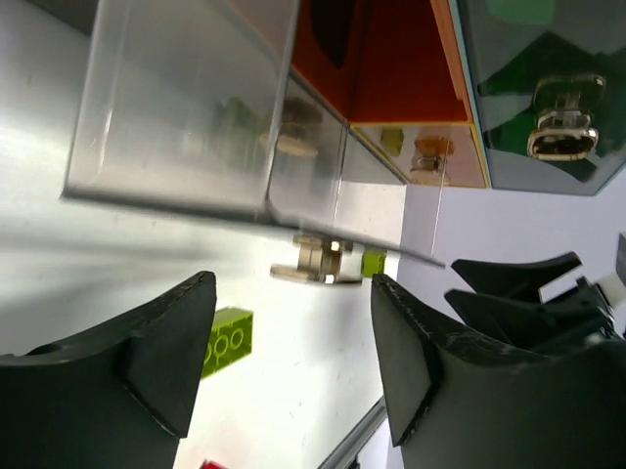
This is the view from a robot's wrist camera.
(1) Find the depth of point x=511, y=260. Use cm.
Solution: 66.4 cm
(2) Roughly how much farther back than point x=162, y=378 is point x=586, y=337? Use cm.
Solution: 20.9 cm
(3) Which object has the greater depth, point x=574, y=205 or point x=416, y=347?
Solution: point x=574, y=205
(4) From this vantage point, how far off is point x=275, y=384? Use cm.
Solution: 35.9 cm
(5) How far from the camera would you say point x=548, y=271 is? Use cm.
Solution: 39.1 cm
